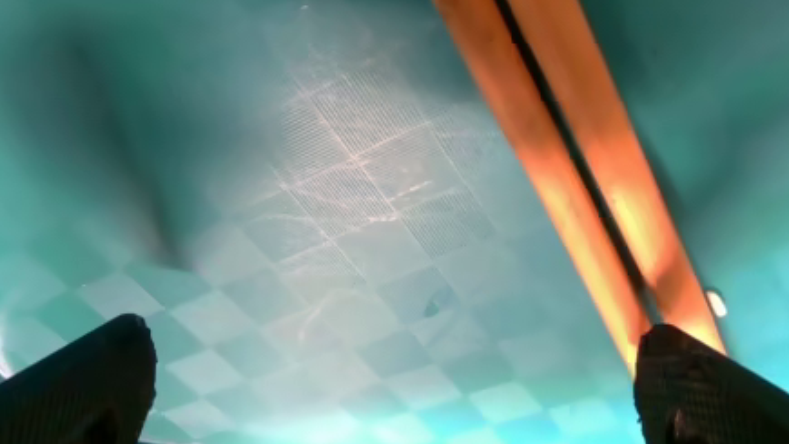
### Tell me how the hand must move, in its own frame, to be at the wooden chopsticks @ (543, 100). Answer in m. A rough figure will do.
0.02 m to the right, 0.04 m up, 0.01 m forward

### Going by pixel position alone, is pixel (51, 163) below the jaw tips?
no

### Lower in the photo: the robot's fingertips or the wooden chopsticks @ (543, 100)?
the robot's fingertips

